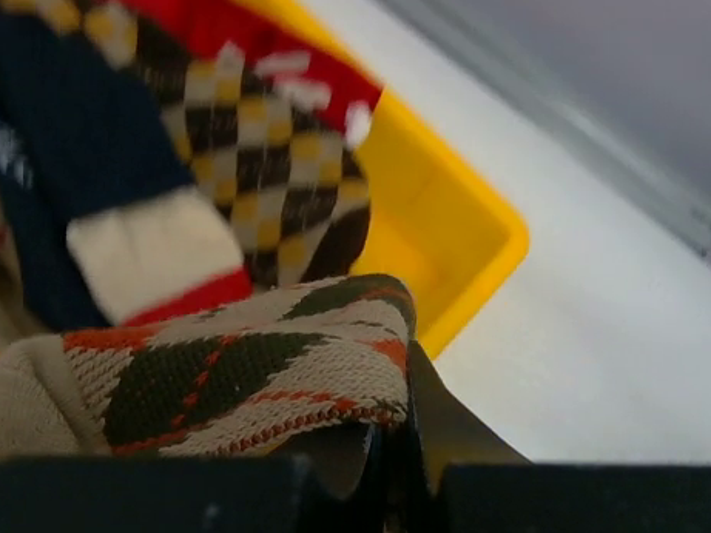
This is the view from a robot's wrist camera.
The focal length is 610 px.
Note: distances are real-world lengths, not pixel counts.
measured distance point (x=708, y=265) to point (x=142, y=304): 36.5 cm
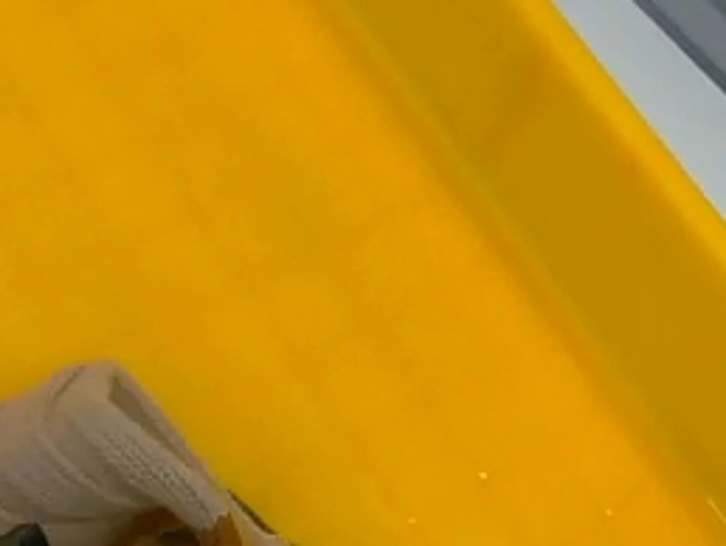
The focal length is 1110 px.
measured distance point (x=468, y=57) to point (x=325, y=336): 9.1 cm
